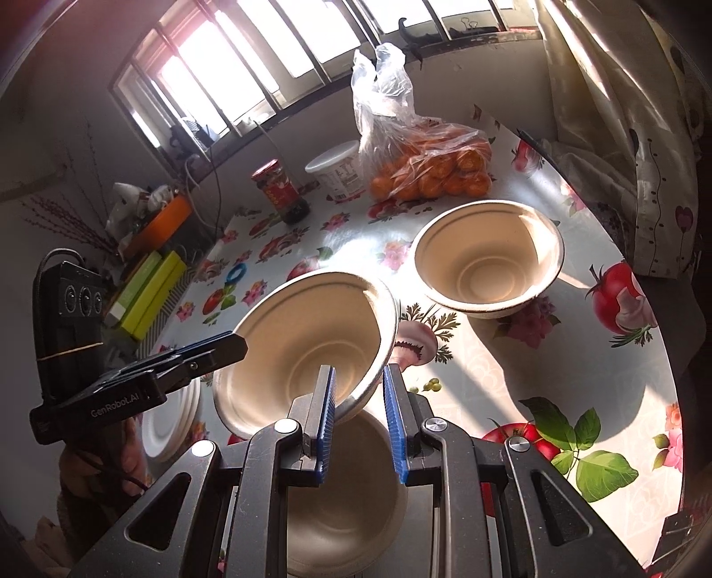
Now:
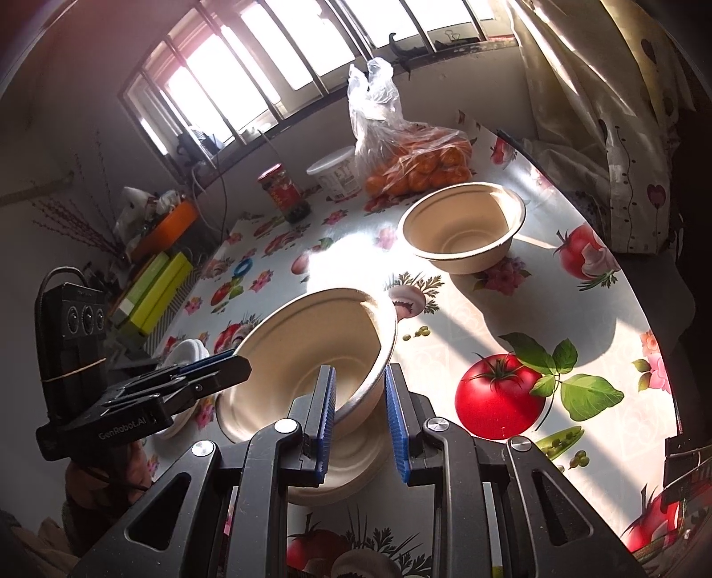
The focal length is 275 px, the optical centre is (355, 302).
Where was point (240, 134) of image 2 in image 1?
[236, 125]
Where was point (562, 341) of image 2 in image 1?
[586, 411]
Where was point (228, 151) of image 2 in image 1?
[223, 143]
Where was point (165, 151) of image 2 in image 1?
[157, 144]
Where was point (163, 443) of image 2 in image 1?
[157, 464]
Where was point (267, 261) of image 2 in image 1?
[261, 268]
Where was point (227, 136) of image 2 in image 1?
[222, 127]
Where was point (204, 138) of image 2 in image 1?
[197, 129]
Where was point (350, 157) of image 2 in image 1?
[353, 154]
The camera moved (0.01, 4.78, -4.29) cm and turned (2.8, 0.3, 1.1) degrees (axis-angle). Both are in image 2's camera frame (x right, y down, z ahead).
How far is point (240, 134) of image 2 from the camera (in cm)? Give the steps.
In image 1: (236, 125)
Lens distortion: too large to triangulate
Depth by eye ≈ 63.3 cm
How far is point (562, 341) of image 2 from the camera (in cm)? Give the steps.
In image 1: (586, 411)
Lens distortion: too large to triangulate
Depth by eye ≈ 16.7 cm
